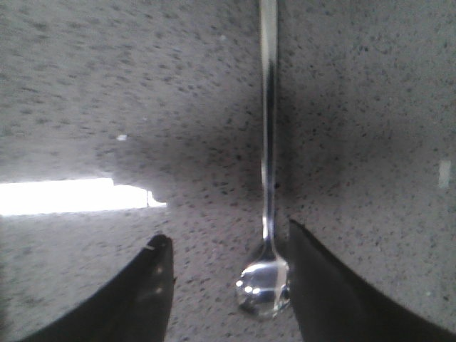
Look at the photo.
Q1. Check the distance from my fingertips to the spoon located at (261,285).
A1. 97 mm

